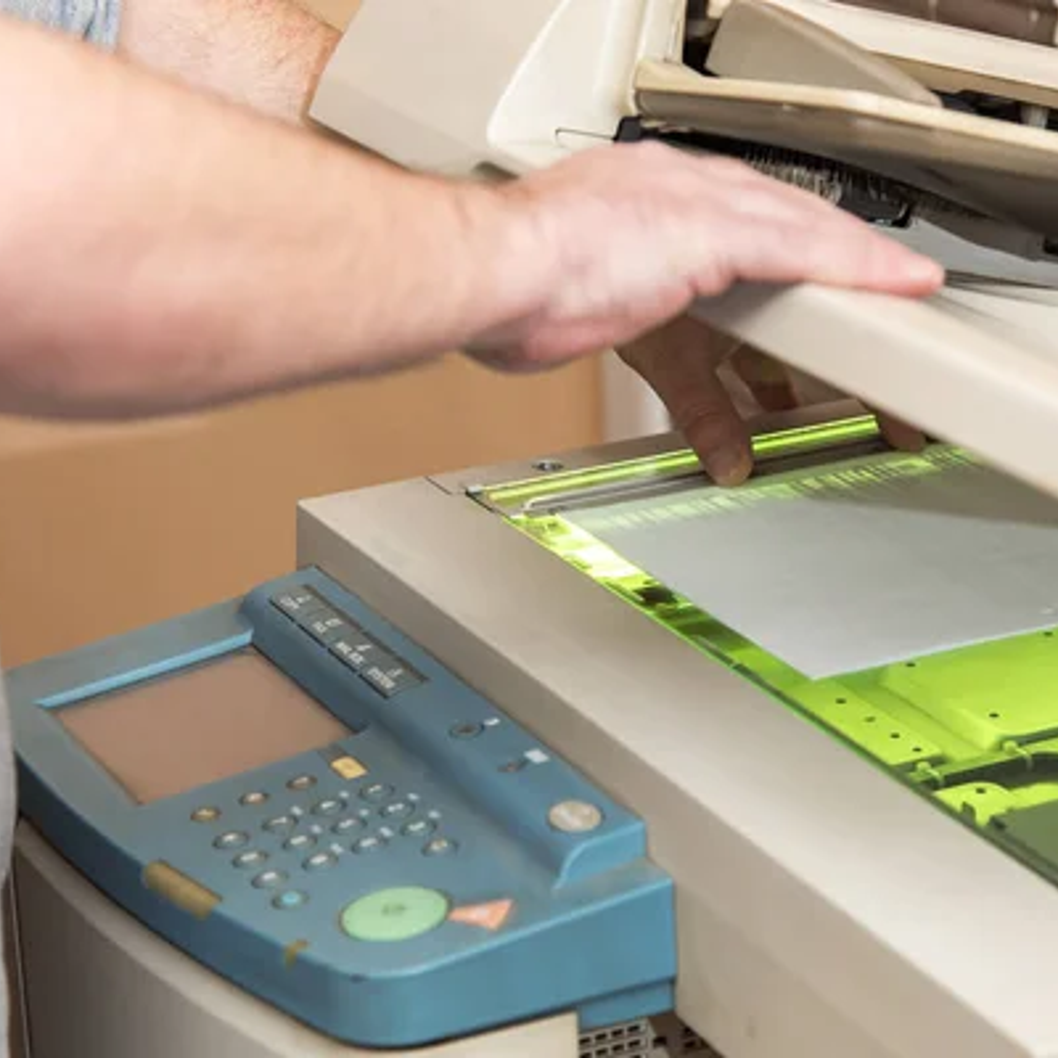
How far into the scene is the blue control panel housing, counting from the camera, in feet? Leave out the unit.
4.4
How far away does the spot at (853,300) sit from the point where this was shot, in feet? Leave out the unit.
3.8
The spot at (577,659) is how far from the camera, in feet? Leave out the unit.
4.5
Estimate the distance from the camera to the spot at (990,567). [feet] Leave out the unit.
4.7
Can you measure the spot at (577,659) to the blue control panel housing at pixel (358,839), in feet? Leave out the unit.
0.4
What's the distance to the spot at (879,765) from the camera position, in feet? Leave out the unit.
4.2
